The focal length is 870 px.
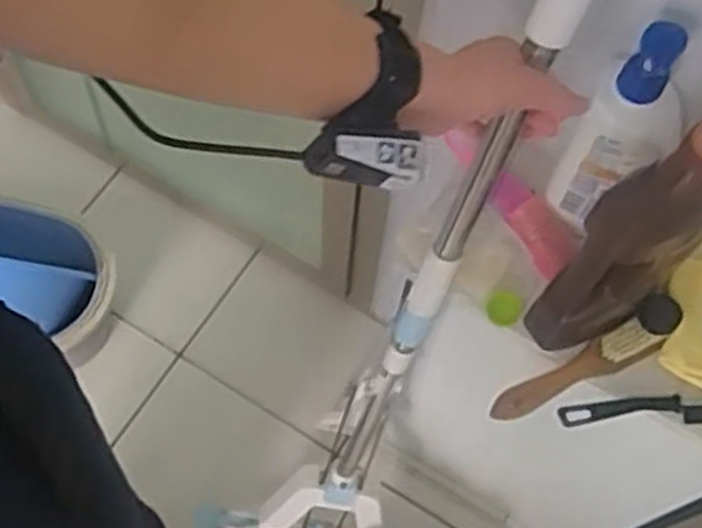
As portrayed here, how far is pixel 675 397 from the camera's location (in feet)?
2.551

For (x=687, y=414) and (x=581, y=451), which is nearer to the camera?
(x=687, y=414)

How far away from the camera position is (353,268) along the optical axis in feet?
4.913

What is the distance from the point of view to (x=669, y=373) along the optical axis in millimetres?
781

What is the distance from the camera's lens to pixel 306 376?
1.447 m

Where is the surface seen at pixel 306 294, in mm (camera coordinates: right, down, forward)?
(-79, 54, 1525)

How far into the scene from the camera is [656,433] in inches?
32.66

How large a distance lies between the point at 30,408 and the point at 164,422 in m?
0.867

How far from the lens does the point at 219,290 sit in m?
1.510

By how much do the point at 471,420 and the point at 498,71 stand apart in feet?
1.942

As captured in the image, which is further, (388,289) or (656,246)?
(388,289)

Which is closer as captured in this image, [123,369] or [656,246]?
[656,246]

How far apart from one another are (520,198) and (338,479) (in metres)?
0.466

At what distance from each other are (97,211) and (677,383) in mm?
1066

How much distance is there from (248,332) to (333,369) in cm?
16.1

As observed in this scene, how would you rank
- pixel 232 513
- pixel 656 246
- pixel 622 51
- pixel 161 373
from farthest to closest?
1. pixel 161 373
2. pixel 232 513
3. pixel 622 51
4. pixel 656 246

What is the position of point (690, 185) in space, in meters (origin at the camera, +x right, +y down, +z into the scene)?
(0.226, -0.052, 0.601)

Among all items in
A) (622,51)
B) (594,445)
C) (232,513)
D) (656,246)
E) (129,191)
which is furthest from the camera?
(129,191)

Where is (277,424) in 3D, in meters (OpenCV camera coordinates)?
(-0.118, 0.259, 1.394)

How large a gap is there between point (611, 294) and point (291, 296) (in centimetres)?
85.2

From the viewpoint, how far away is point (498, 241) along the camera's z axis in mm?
834

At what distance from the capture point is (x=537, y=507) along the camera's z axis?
1.187 meters

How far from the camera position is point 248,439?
4.473ft
